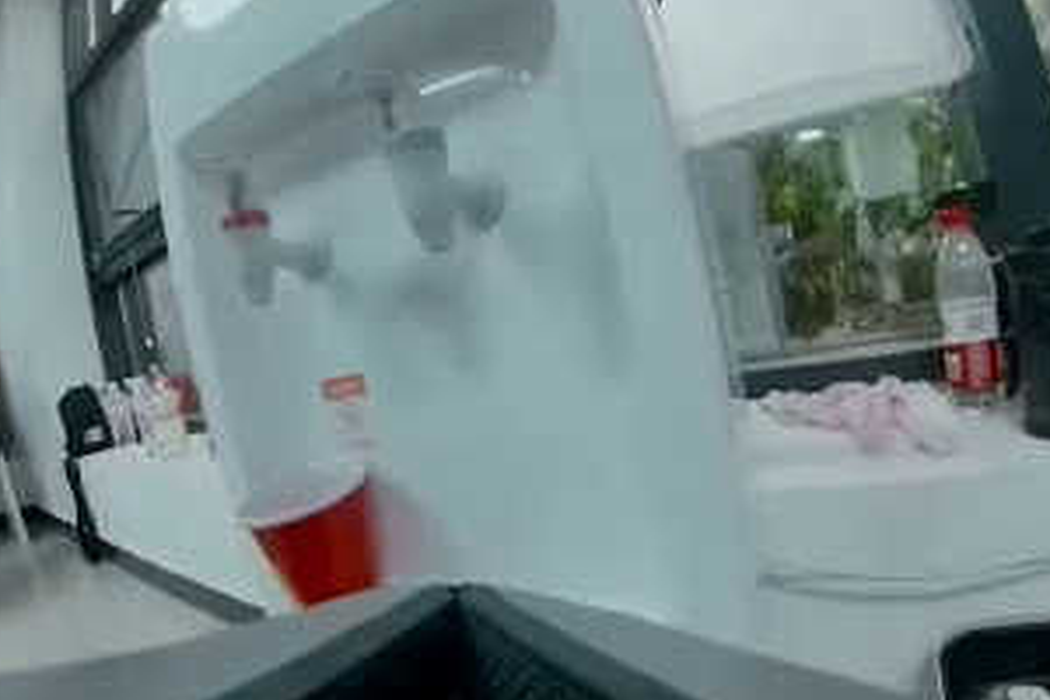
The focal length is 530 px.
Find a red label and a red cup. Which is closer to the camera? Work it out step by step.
Red label: pixel (960, 365), depth ≈ 44.6 cm
Red cup: pixel (309, 519), depth ≈ 26.9 cm
Compare the depths: 26.9 < 44.6
Answer: red cup
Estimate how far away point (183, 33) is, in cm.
27.5
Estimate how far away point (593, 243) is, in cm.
21.6
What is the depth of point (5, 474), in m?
1.89
